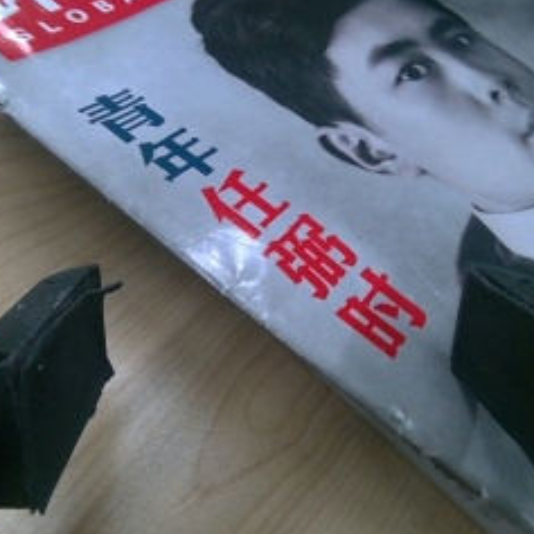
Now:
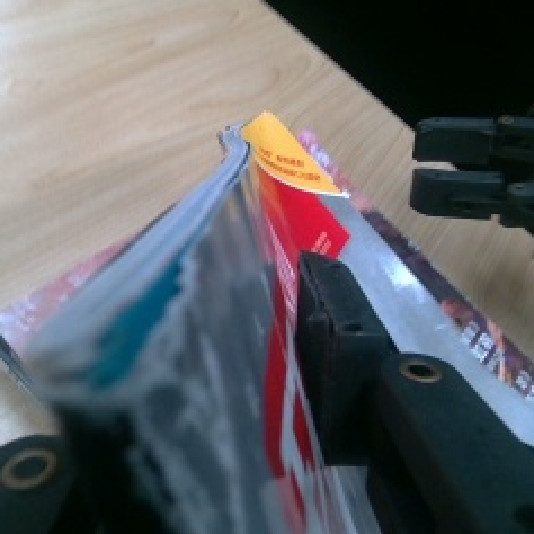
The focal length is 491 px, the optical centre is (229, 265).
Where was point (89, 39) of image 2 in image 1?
out of view
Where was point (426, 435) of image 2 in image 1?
on the gripper
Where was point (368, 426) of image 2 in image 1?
on the gripper
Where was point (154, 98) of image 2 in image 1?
out of view
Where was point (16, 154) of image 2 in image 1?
out of view
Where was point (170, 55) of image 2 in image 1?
out of view
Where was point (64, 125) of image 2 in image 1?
out of view
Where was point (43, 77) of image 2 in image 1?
out of view
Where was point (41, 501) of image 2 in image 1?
on the gripper
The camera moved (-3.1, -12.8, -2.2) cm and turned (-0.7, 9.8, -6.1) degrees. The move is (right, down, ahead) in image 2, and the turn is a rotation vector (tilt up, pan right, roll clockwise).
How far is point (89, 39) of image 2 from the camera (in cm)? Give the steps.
In image 1: out of view, so can't triangulate
Depth ~ 30.0 cm
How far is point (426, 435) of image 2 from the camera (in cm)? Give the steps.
In image 1: it moves with the camera, so can't triangulate
Depth ~ 5.5 cm
